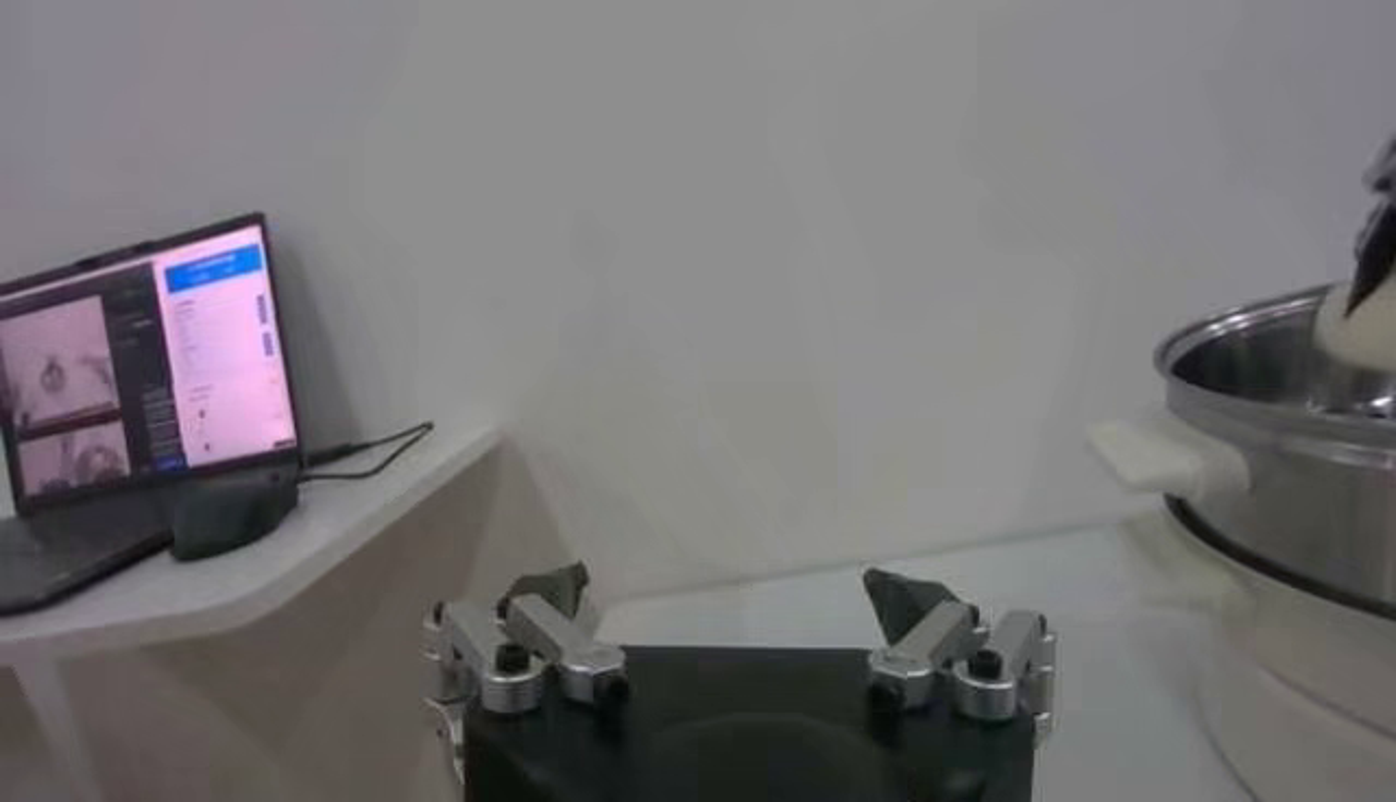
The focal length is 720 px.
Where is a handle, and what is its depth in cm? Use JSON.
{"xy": [1161, 454], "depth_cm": 32.4}
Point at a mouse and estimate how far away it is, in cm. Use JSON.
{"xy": [234, 508], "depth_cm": 49.6}
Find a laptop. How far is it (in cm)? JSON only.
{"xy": [147, 402], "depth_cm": 70.9}
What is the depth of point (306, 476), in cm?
64.2
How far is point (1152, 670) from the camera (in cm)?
46.1
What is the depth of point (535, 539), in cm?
73.6
